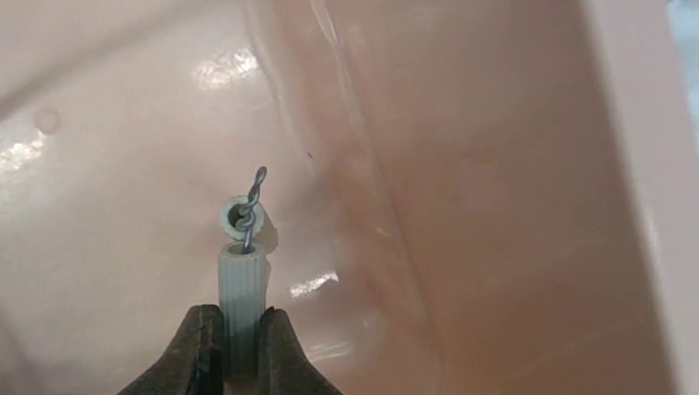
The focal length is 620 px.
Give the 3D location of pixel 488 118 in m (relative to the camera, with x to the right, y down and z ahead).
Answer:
(0.024, -0.014, 0.115)

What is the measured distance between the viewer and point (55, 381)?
0.672 feet

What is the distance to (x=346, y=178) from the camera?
0.207 meters

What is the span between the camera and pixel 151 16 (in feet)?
0.665

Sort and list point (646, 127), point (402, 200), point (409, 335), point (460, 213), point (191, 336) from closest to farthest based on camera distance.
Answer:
point (646, 127) < point (191, 336) < point (460, 213) < point (402, 200) < point (409, 335)

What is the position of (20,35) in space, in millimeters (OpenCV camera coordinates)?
(-107, -53, 193)

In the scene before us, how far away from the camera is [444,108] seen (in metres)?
0.131

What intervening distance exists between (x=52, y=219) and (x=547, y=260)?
0.160 metres

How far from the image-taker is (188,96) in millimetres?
207

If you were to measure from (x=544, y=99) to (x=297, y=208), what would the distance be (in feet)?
0.428

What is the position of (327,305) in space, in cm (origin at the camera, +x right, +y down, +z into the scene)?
(-0.8, 3.9, 22.3)

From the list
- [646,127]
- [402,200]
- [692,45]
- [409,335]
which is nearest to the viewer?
[646,127]

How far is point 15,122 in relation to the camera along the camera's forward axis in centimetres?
19.5

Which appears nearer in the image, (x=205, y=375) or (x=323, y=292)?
(x=205, y=375)

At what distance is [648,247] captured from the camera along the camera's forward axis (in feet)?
0.288

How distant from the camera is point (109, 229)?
0.204 meters

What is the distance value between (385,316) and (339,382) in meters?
0.031

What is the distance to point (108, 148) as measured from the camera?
203 mm

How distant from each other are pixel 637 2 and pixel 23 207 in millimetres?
186

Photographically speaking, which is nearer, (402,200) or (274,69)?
(402,200)

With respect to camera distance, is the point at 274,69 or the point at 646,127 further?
the point at 274,69

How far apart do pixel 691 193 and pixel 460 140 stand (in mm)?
48

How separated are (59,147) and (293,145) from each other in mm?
79
